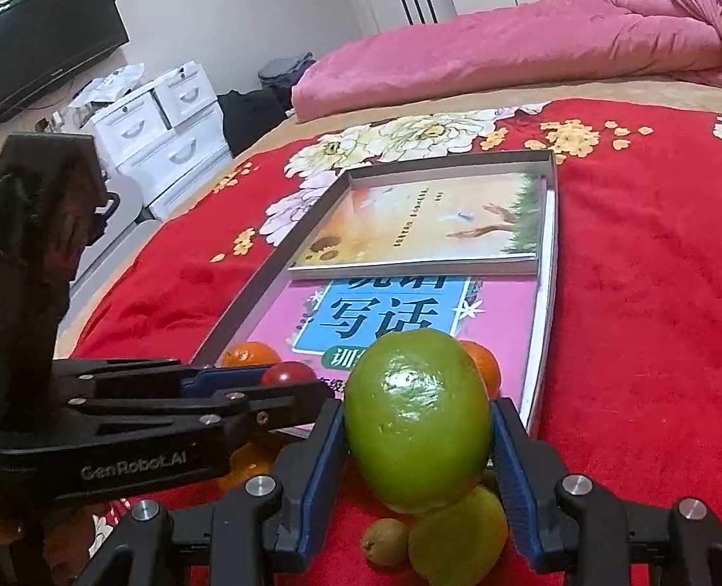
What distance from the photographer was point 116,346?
1.289ft

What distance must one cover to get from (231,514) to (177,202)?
153.2 centimetres

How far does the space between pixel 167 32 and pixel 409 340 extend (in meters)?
2.216

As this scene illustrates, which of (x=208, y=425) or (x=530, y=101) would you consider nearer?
(x=208, y=425)

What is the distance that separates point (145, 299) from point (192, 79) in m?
1.358

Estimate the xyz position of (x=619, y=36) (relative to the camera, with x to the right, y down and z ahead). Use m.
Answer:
(0.412, -0.444, 0.465)

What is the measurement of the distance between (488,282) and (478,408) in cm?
17.6

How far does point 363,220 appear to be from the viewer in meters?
0.368

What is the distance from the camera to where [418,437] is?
0.089 meters

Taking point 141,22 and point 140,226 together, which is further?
point 141,22

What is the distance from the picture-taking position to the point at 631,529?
0.054 m

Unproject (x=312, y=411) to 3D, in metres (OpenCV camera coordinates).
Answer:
(-0.021, 0.050, 0.164)

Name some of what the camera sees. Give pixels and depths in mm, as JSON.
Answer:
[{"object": "small brownish fruit", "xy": [384, 542], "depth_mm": 149}, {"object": "large green fruit", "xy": [418, 423], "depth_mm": 91}, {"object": "yellow-green fruit", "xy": [458, 540], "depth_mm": 126}]

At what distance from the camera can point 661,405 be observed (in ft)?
0.476

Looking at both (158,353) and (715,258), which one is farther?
(158,353)

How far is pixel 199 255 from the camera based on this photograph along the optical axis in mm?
454

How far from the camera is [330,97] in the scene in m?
0.790

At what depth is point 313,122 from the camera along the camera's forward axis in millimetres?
833
